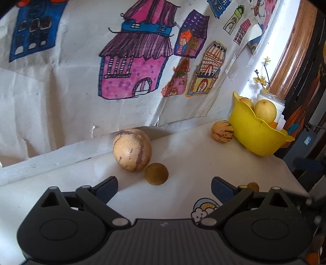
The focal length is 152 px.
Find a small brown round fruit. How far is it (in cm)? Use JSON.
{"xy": [156, 173], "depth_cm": 16.6}
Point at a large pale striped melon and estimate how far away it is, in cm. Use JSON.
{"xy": [131, 149], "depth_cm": 15.8}
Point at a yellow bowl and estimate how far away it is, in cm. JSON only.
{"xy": [253, 133], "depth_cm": 30.6}
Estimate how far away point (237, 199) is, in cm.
7.9
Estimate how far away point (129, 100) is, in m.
0.154
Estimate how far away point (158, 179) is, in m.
0.167
